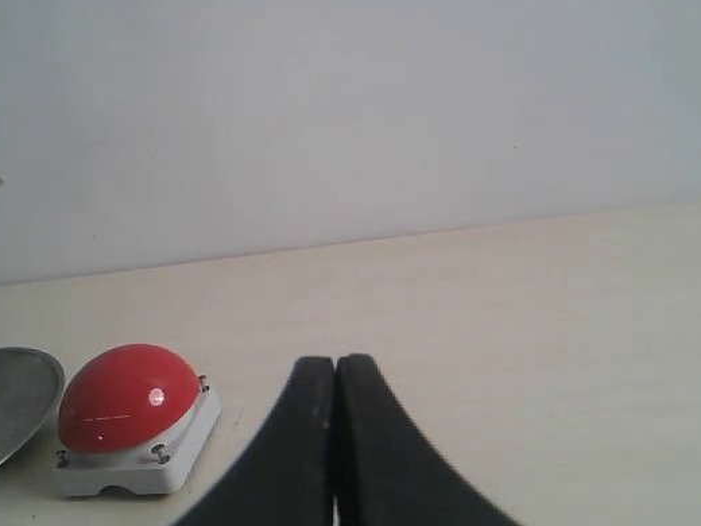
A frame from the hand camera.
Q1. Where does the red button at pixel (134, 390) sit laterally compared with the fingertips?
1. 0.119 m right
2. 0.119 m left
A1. 2.

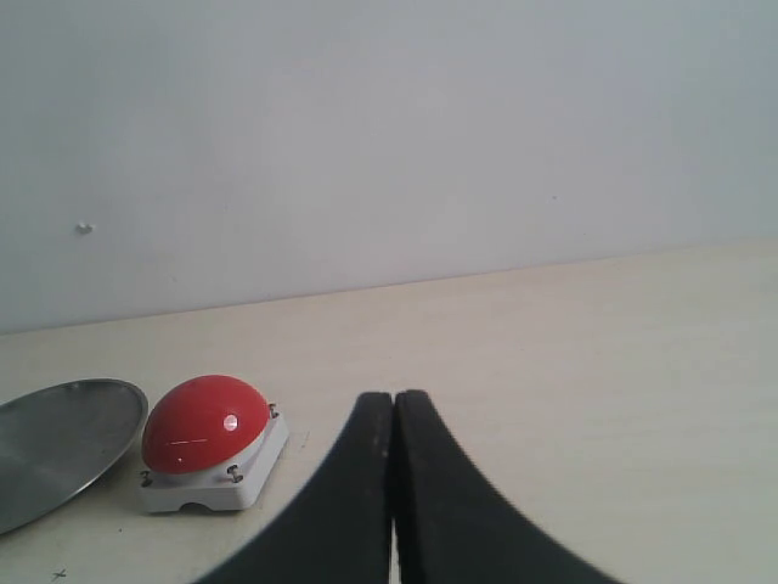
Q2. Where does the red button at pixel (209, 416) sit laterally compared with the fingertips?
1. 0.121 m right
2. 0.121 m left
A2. 2.

